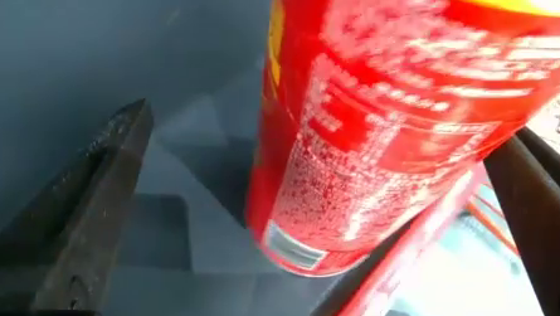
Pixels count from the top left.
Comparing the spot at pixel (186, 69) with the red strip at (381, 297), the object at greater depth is the spot at pixel (186, 69).
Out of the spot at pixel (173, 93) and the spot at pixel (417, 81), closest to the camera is the spot at pixel (417, 81).
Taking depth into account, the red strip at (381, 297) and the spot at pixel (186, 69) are 6.2 inches apart.
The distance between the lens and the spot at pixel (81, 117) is 8.2 inches.
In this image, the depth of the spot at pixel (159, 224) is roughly 7.6 inches.
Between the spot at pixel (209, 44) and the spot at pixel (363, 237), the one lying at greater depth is the spot at pixel (209, 44).
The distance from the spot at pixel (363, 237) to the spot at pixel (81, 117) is 6.4 inches.
